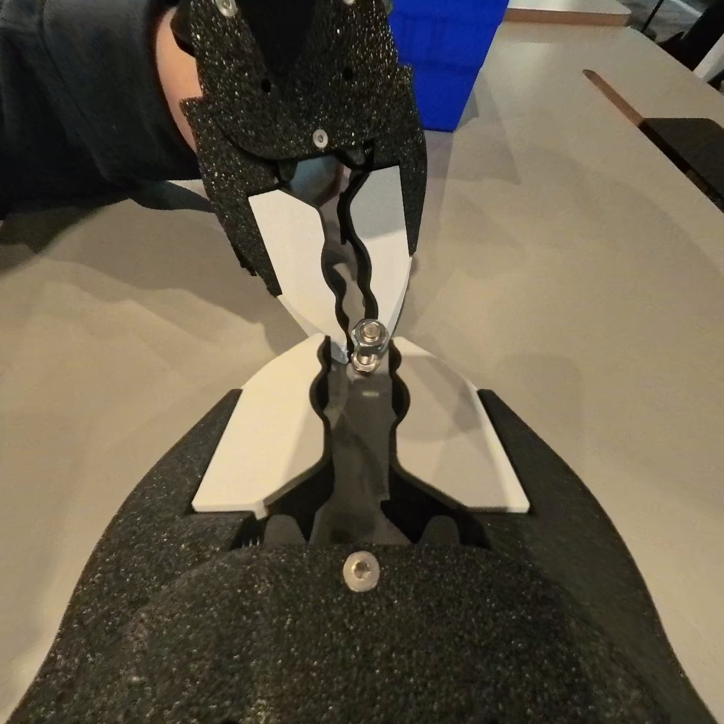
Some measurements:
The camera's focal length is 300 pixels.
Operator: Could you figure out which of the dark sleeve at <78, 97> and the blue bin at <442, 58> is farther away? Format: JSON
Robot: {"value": "blue bin"}
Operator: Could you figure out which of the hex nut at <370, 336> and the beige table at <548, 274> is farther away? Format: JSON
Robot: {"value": "beige table"}
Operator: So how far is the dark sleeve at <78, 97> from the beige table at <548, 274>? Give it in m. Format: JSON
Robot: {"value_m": 0.306}
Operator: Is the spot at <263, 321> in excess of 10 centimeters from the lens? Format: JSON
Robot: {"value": true}
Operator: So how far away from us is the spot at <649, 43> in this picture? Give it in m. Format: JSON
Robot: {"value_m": 0.465}
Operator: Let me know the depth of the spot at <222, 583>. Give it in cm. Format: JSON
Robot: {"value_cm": 4.7}
